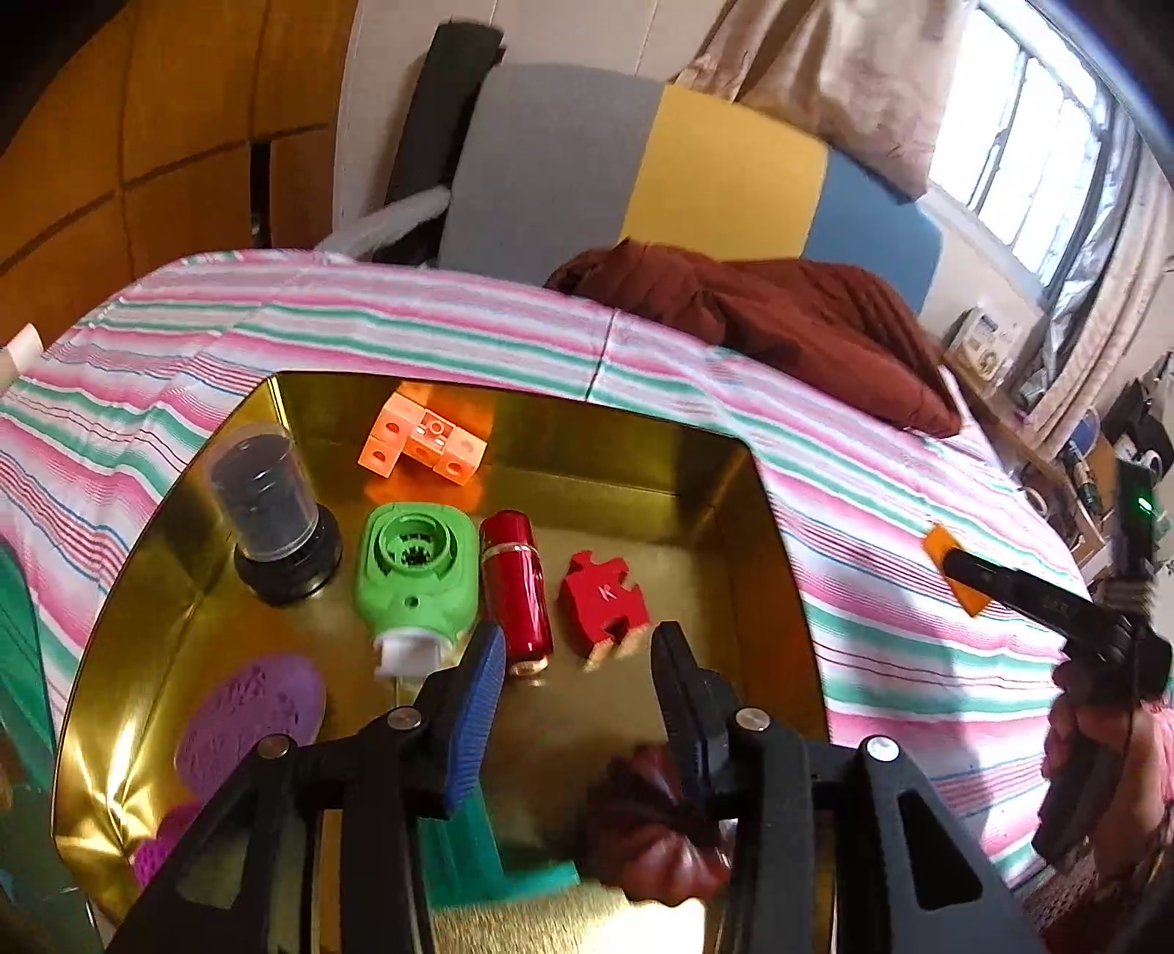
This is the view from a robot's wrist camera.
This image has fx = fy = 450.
Carrying the black jar to the gold tin seen at column 704, row 470 means a horizontal move to the right in the frame.
Which way the red block seen at column 602, row 599 moves to reach the black jar, left or right in the image: left.
With the red block seen at column 602, row 599 as the reference, the purple disc lies to the left in the picture.
To reach the red tube, the black jar would have to move horizontally in the image, toward the right.
direction to move the orange cubes to reach the gold tin seen at column 704, row 470, left or right: right
Pushing the gold tin seen at column 704, row 470 to the black jar moves it, in depth from the camera, closer
